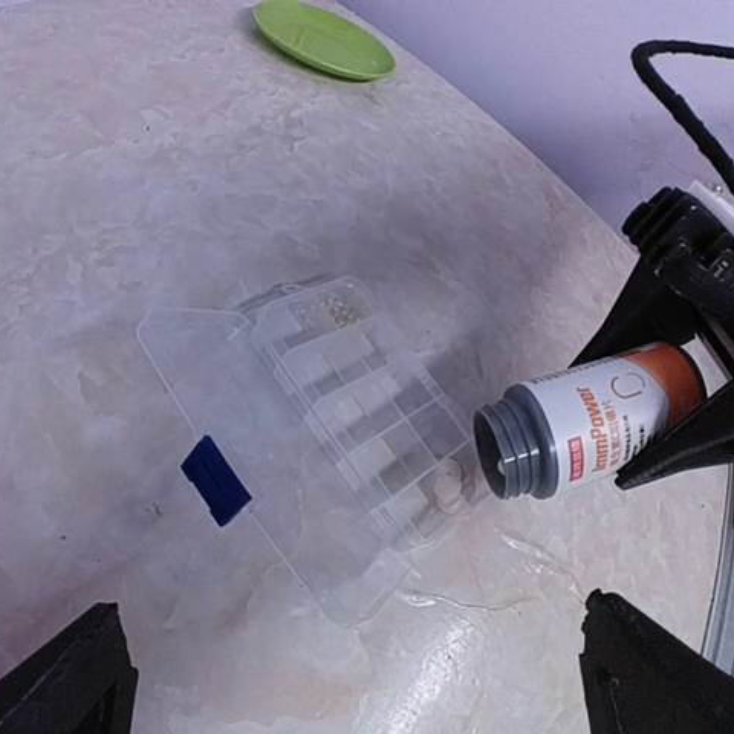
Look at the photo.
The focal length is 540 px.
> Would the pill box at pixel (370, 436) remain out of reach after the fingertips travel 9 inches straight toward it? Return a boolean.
false
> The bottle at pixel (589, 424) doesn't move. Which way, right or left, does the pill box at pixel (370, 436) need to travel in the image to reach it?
right
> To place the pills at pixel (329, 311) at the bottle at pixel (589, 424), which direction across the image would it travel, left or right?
right
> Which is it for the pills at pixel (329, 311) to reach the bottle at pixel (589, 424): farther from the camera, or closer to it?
closer
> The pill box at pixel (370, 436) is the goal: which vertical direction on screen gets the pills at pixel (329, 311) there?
down
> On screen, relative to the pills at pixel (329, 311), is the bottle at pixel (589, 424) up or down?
down
